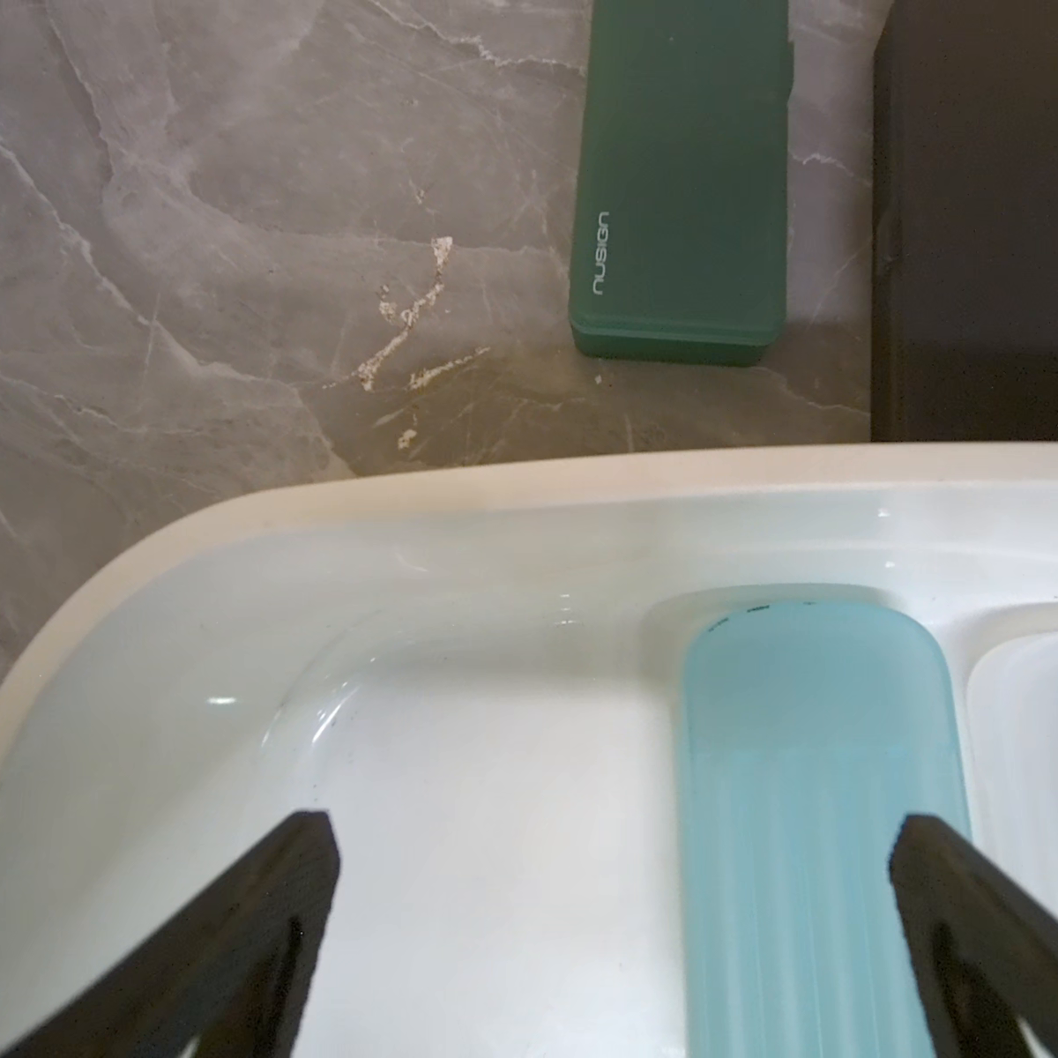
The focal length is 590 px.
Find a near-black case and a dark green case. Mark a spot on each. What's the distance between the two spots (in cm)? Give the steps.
Near-black case: pixel (999, 228), depth ≈ 18.8 cm
Dark green case: pixel (683, 175), depth ≈ 19.4 cm
Gap in the image plane ≈ 10.1 cm
Depth gap = 19.4 − 18.8 = 0.6 cm
Total distance = √(gap in the image plane² + depth gap²) = √(10.1² + 0.6²) = 10.1 cm
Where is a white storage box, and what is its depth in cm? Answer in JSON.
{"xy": [487, 480], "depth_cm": 11.4}
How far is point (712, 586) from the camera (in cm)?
16.5
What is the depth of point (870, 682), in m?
0.163
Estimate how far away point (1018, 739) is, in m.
0.167
